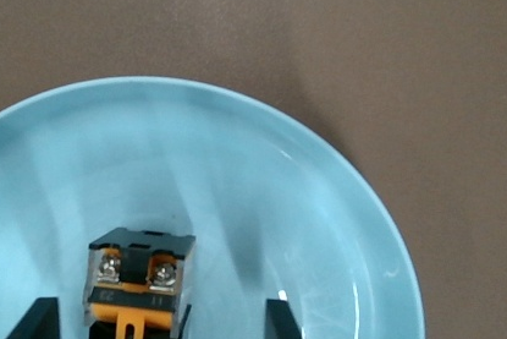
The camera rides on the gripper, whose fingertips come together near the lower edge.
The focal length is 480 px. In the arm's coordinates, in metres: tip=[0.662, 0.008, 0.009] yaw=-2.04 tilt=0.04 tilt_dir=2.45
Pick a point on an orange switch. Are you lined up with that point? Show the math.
Orange switch: pixel (139, 311)
Going straight down, the gripper lands at: (161, 335)
Error right in the image ≈ -0.004 m
Error up in the image ≈ 0.019 m
Image right, in the arm's axes = (cos(yaw), sin(yaw)) = (cos(-2.04), sin(-2.04)) = (-0.452, -0.892)
Image up, in the arm's axes = (-sin(yaw), cos(yaw)) = (0.892, -0.452)
Move = error right × image right + error up × image up = -0.004 × (-0.452, -0.892) + 0.019 × (0.892, -0.452) = (0.019, -0.005) m
New position = tip + move = (0.662, 0.008) + (0.019, -0.005) = (0.681, 0.003) m
Length of the move = √(0.019² + (-0.005)²) = 0.01965 m
Lined up (within 0.02 m)? 0.01965 < 0.02, so yes
